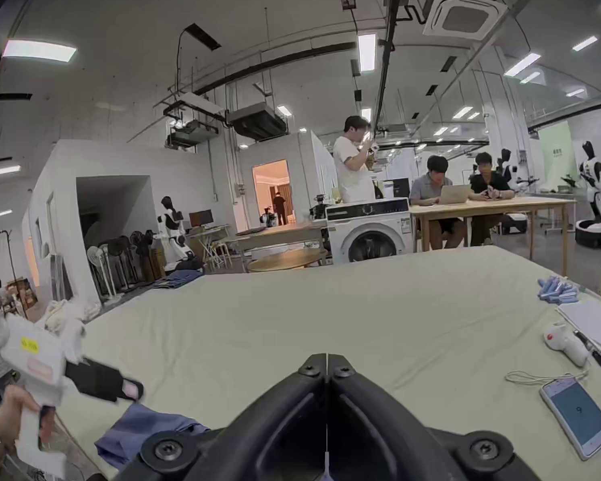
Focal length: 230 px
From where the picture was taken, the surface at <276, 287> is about 0.9 m away.
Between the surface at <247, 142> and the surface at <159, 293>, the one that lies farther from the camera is the surface at <247, 142>.
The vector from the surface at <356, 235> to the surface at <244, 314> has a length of 1.1 m.
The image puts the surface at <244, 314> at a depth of 0.7 m.
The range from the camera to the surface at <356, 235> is 1.6 m.
